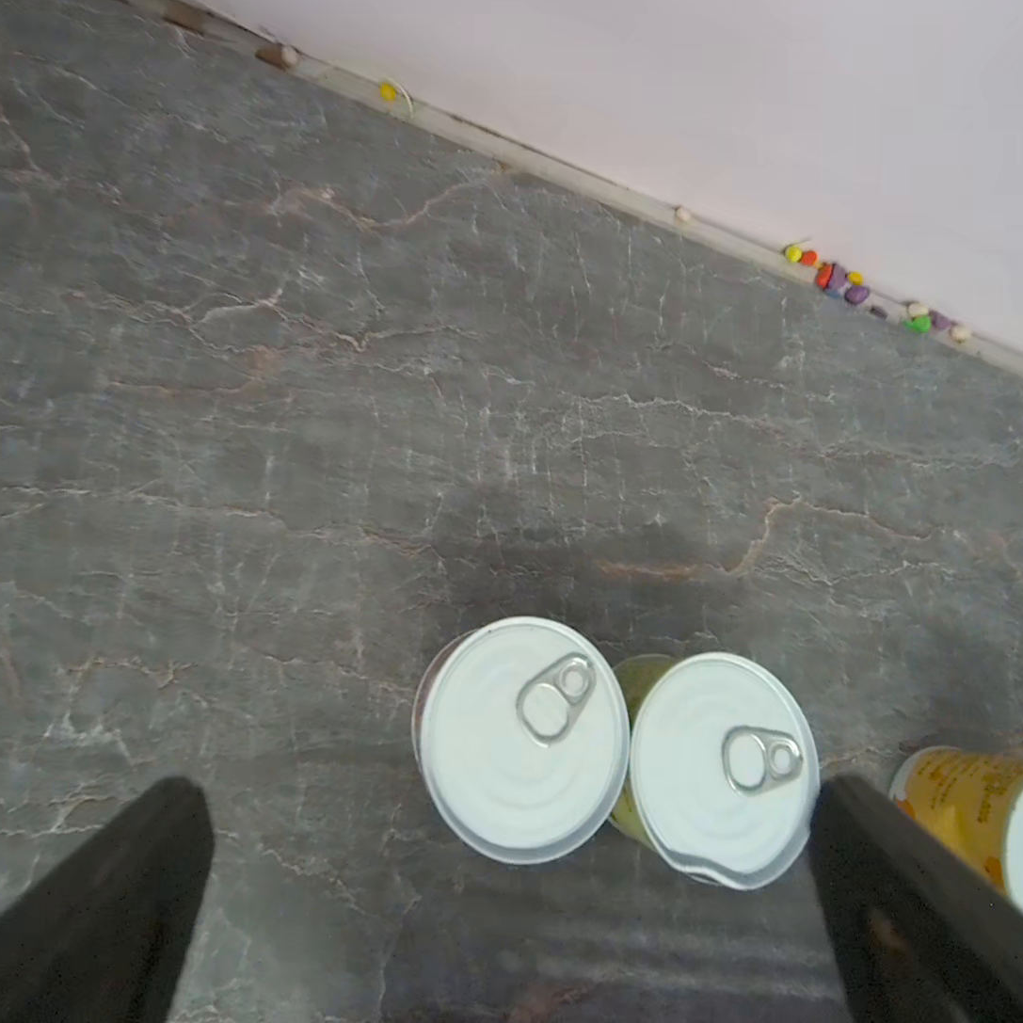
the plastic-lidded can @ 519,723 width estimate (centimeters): 7.5
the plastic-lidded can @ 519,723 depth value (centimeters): 22.4
